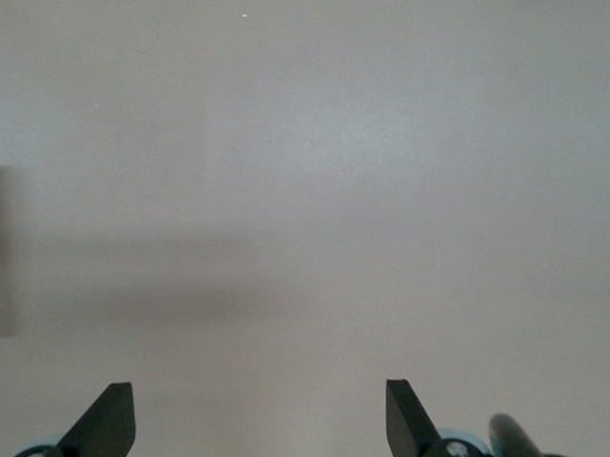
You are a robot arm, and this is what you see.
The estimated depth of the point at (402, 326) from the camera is 64.6 cm.
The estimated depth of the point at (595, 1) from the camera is 60.3 cm.
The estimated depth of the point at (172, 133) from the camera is 59.3 cm.
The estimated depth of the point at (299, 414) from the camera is 65.5 cm.
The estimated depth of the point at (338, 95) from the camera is 60.0 cm.
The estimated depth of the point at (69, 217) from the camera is 59.9 cm.
